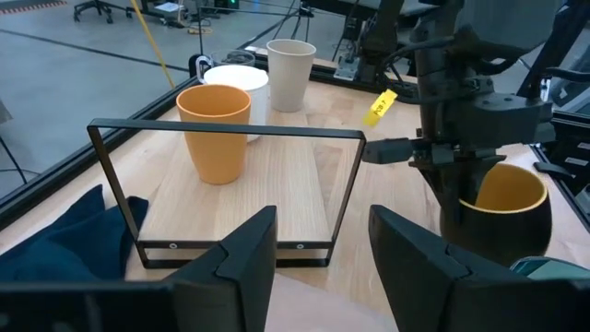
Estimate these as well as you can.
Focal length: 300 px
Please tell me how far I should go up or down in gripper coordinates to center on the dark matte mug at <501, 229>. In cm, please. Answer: 9.8 down
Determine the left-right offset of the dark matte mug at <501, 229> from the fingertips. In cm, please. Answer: 18.8 right
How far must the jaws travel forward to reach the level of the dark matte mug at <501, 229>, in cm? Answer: 15.5
